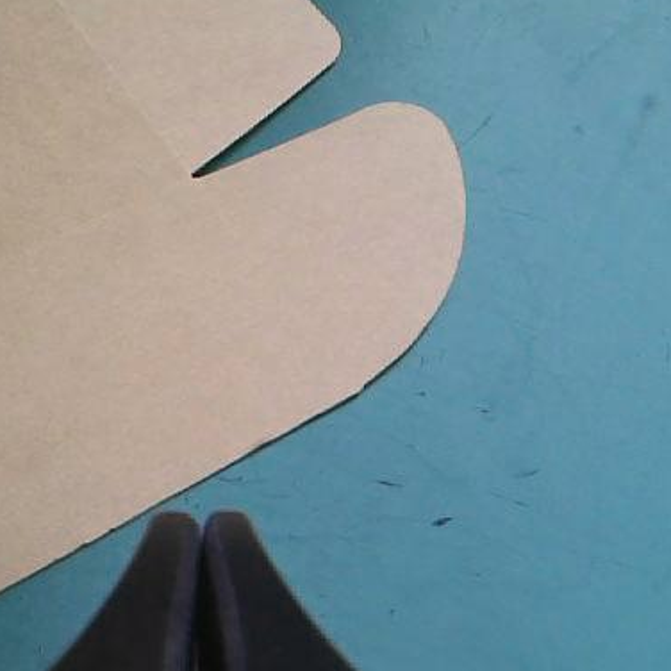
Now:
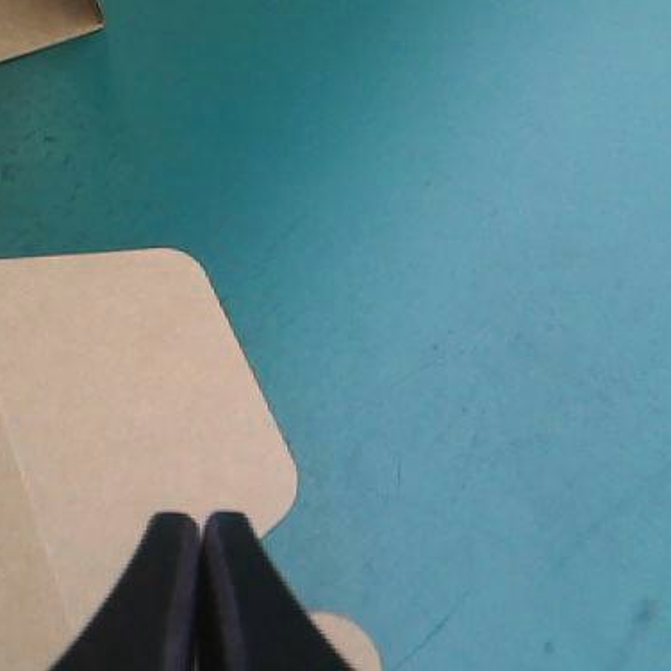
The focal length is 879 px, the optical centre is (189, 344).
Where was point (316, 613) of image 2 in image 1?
[377, 121]
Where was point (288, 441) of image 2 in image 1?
[323, 11]
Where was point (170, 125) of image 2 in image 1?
out of view
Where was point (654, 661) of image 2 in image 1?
[669, 130]
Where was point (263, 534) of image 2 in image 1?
[316, 72]
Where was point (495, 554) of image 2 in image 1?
[520, 73]
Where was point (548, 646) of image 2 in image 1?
[581, 128]
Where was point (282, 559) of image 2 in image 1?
[338, 87]
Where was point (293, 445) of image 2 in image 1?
[328, 13]
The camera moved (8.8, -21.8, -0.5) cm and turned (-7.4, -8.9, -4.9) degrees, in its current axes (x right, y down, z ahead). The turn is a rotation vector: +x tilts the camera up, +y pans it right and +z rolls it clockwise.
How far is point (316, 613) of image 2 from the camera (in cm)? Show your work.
Same point in image 1: (377, 121)
Lens distortion: small
Without the rotation = (377, 121) rotated by (7.4, 8.9, 4.9) degrees = (563, 5)
Shift in y = 5 - 613 = -608 px
Pixels from centre = 5 - 344 = -339 px
Depth = (focal length · move down - pixels from centre · move ahead) / shift = (879 · (-21.8) - (-339) · (-0.5)) / (-608) = (-19162.2 - 169.5) / (-608) = -19331.7 / (-608) = 31.8 cm
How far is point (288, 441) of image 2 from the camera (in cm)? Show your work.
Same point in image 1: (323, 11)
Lens distortion: small
Without the rotation = (323, 11) rotated by (7.4, 8.9, 4.9) degrees = (517, -123)
Shift in y = -123 - 441 = -564 px
Pixels from centre = -123 - 344 = -467 px
Depth = (focal length · move down - pixels from centre · move ahead) / shift = (879 · (-21.8) - (-467) · (-0.5)) / (-564) = (-19162.2 - 233.5) / (-564) = -19395.7 / (-564) = 34.4 cm
